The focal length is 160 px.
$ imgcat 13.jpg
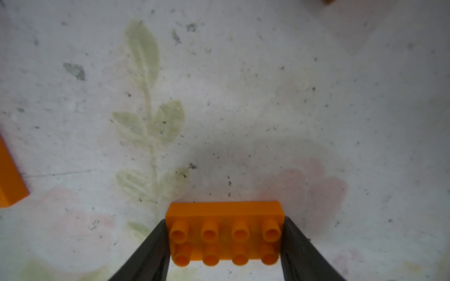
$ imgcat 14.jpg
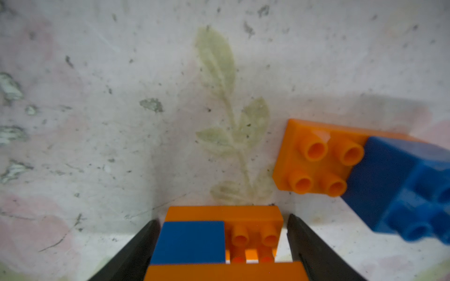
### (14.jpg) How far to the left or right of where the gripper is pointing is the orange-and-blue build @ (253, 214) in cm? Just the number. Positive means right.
1.6

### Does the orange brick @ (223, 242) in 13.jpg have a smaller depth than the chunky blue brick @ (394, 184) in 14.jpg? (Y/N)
N

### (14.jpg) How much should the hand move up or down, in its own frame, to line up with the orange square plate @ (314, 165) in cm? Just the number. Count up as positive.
4.6

